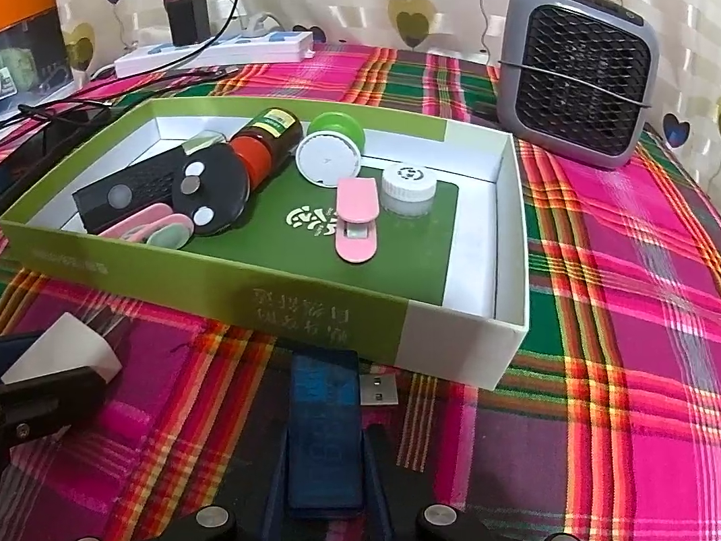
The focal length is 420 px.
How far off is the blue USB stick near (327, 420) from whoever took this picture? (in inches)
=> It's 5 in away.
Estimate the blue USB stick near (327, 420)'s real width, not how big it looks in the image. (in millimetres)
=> My estimate is 21 mm.
